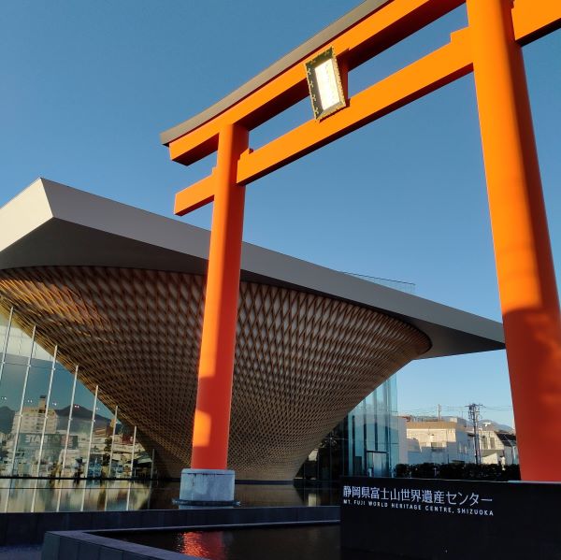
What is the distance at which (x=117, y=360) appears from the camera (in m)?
19.0

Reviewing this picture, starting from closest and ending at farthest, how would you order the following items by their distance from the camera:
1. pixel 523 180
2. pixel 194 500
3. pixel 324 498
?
1. pixel 523 180
2. pixel 194 500
3. pixel 324 498

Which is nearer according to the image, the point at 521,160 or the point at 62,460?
the point at 521,160

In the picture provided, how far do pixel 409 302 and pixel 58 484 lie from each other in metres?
13.2

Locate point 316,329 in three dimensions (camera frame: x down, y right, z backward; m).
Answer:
(1.72, 1.25, -18.80)

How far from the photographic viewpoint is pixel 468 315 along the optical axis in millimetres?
20812

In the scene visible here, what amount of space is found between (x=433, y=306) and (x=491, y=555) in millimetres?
15325

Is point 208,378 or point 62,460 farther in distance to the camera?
point 62,460

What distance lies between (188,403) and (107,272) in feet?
21.3

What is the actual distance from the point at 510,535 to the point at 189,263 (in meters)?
11.4

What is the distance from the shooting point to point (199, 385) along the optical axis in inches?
422

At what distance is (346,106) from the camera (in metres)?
9.64

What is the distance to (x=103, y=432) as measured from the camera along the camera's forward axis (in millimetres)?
21312

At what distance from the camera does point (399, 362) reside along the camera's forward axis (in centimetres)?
2391

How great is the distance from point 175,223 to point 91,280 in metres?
4.12

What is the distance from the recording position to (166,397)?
65.8ft

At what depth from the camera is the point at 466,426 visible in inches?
2579

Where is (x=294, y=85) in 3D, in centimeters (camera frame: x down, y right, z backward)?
(-388, 29, -1080)

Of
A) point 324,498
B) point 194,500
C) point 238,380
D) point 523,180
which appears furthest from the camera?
point 238,380

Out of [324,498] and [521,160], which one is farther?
[324,498]

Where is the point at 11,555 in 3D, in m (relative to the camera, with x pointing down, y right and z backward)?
(3.42, -3.33, -6.71)

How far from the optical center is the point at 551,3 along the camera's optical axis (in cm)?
716

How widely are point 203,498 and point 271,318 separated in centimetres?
867
